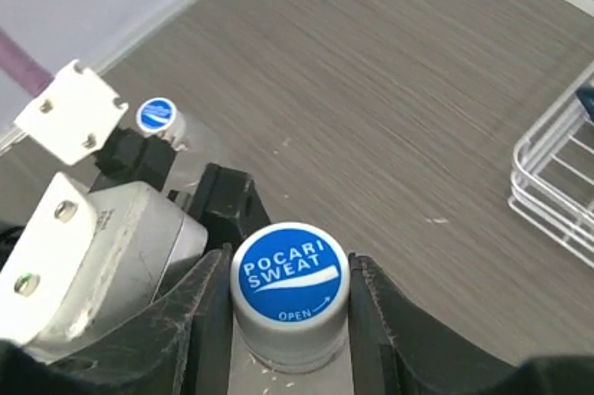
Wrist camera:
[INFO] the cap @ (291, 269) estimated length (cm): 3.7
